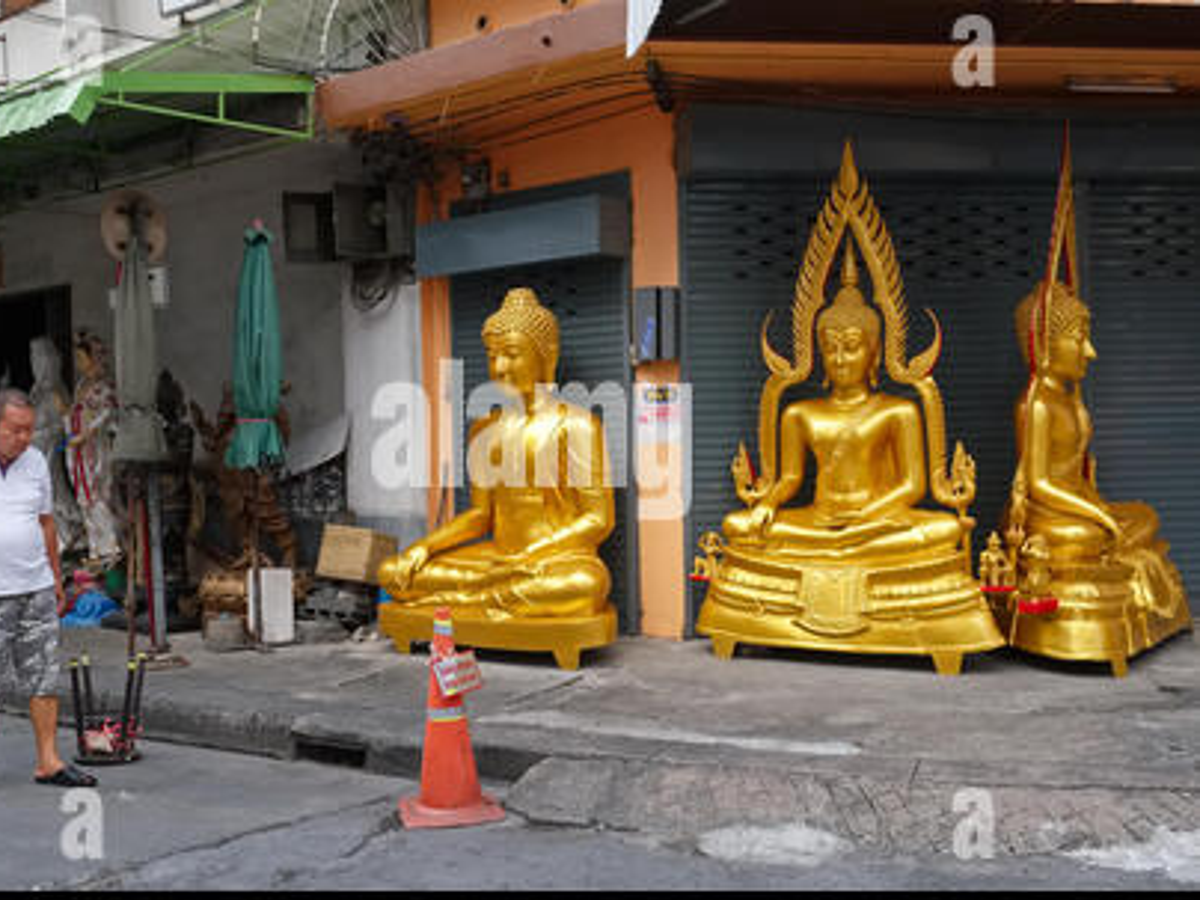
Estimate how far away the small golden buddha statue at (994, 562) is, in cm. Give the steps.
Edge pixels: (993, 530), (998, 594)
True size ≈ 35.9 cm
Size in the image = √((998 - 993)² + (594 - 530)²) = 64 px
Focal length ≈ 1300 px
Distance = focal length × true size / size in the image = 1300 × 35.9 / 64 = 729.2 cm
